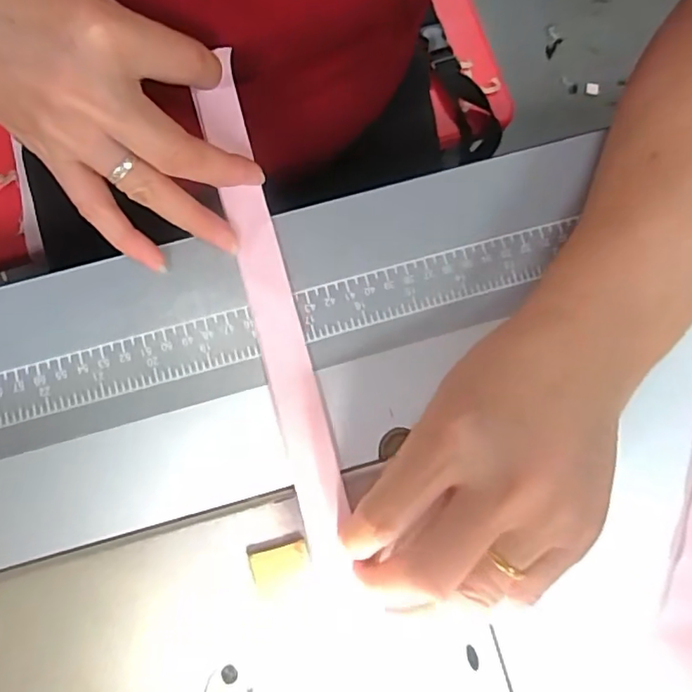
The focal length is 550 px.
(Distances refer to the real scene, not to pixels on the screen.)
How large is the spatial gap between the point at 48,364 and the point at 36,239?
36.0cm

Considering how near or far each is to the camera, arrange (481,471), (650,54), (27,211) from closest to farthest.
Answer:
(481,471)
(650,54)
(27,211)

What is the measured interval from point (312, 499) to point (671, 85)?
0.781 ft

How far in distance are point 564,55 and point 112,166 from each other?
1167 millimetres

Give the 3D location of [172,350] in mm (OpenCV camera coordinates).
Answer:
(-83, 1, 253)

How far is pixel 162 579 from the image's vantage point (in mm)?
245

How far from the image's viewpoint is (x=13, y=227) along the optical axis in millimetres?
524

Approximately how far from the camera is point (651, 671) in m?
0.279

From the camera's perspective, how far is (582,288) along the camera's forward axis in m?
0.246

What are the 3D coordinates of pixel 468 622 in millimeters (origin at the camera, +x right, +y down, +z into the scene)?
(49, 116, 266)

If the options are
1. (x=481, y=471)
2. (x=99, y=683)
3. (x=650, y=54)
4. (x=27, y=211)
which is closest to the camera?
(x=481, y=471)

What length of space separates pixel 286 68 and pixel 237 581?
0.873ft

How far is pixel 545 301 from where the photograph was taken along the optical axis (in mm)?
254

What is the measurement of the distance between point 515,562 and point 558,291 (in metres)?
0.110

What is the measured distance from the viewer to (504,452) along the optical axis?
0.205m

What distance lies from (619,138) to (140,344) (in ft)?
0.792

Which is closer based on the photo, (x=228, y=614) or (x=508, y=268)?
(x=228, y=614)

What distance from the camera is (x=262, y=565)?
0.818ft

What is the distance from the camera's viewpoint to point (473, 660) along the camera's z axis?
0.265 m

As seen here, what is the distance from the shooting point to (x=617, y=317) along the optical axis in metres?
0.237

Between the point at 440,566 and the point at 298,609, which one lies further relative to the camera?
the point at 298,609

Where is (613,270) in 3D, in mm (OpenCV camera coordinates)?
(106, -33, 242)

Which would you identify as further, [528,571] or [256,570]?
[256,570]
